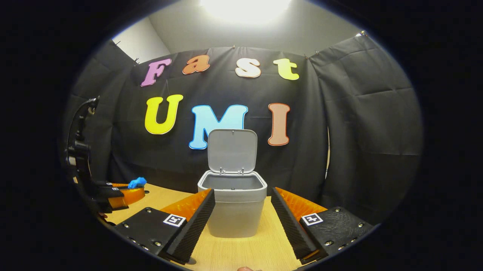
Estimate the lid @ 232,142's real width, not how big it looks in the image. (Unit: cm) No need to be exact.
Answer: approx. 19 cm
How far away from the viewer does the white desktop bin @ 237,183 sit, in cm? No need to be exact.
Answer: approx. 48 cm
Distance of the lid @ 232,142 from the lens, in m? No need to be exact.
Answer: approx. 0.46 m
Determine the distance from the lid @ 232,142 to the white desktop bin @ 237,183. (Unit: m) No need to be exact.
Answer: approx. 0.20 m
